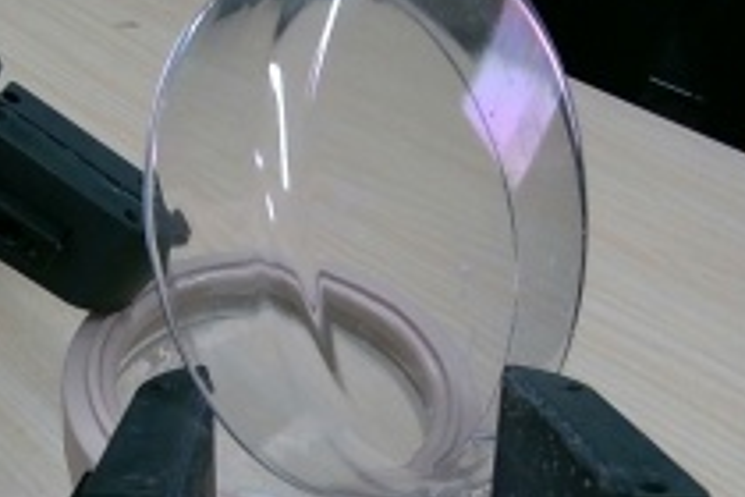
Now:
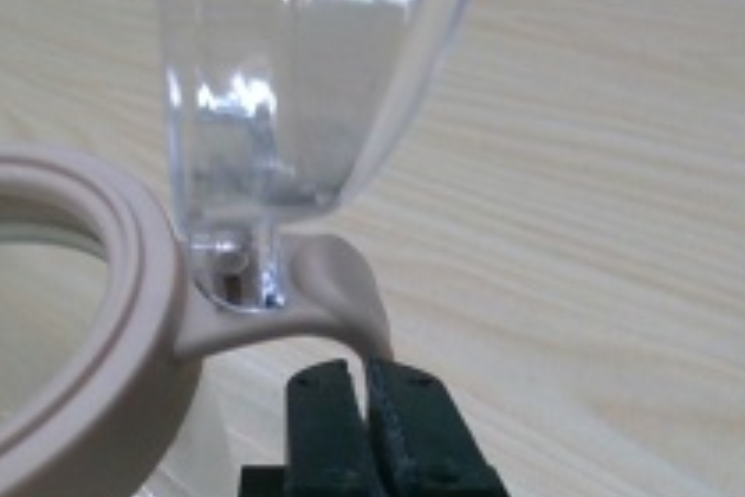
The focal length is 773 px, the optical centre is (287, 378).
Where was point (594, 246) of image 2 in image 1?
hidden
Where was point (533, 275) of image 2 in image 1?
hidden
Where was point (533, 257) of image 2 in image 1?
hidden
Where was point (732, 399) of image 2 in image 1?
out of view
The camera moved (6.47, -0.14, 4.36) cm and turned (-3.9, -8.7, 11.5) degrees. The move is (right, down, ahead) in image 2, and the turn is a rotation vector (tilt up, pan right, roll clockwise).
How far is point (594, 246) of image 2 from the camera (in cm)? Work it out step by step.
Same point in image 1: hidden, so can't triangulate
Depth by eye ≈ 23.4 cm
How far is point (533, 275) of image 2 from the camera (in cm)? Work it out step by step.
Same point in image 1: hidden, so can't triangulate
Depth by eye ≈ 22.9 cm
